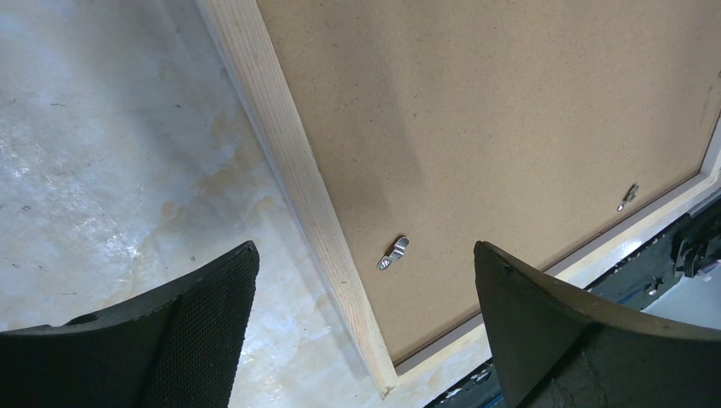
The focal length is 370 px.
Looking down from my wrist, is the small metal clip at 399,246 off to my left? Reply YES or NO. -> NO
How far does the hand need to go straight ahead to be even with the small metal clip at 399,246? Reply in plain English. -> The gripper's remaining advance to be level with the small metal clip at 399,246 is 33 mm.
